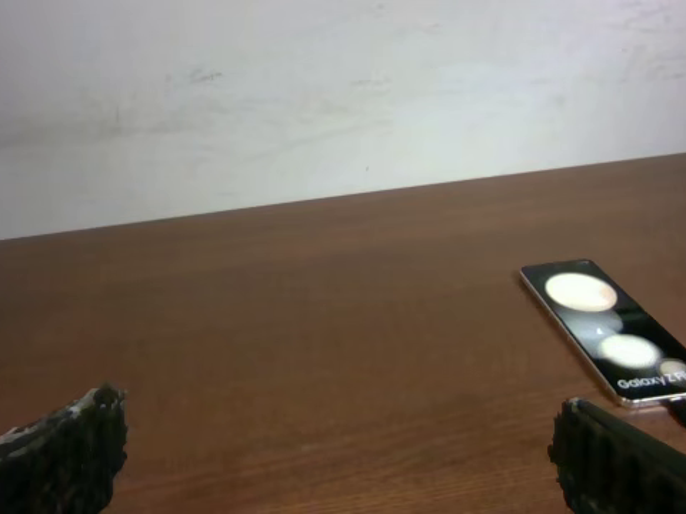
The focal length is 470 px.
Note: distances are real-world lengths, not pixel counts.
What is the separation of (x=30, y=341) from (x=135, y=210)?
0.790ft

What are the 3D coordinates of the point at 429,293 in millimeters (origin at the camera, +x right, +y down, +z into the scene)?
(79, 33, 426)

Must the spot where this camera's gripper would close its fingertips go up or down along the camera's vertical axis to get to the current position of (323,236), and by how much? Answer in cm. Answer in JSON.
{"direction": "up", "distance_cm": 5.8}

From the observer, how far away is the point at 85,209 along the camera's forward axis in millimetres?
598

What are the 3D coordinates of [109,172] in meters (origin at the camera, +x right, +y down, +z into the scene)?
(-0.291, -0.106, 0.579)

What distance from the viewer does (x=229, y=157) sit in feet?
1.939

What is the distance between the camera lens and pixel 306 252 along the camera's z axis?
511 mm

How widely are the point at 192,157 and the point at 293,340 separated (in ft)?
1.036

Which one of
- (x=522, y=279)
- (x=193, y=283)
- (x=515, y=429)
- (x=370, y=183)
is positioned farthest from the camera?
(x=370, y=183)

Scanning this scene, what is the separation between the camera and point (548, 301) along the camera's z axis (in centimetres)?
39.3

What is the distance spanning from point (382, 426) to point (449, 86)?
0.445m

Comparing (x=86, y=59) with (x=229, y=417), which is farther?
(x=86, y=59)

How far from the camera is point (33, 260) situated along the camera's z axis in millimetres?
544

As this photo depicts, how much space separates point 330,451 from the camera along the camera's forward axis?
0.946ft

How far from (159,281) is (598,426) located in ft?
1.516

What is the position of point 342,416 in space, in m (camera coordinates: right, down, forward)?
(0.000, 0.107, 0.312)

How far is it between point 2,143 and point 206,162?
0.233 m

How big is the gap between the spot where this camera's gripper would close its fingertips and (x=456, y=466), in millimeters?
210

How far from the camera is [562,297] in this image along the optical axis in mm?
393

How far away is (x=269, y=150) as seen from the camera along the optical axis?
1.948 ft

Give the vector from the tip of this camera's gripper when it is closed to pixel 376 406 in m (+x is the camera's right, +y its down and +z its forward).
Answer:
(0.023, 0.068, 0.222)

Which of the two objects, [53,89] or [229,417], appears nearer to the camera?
[229,417]

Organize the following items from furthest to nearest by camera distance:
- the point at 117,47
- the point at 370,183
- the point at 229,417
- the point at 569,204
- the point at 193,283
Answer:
the point at 370,183
the point at 569,204
the point at 117,47
the point at 193,283
the point at 229,417

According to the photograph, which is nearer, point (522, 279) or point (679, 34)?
point (522, 279)

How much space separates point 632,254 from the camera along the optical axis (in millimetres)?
454

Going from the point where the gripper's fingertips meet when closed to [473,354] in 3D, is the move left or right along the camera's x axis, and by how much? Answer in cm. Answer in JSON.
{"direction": "right", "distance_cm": 10.0}
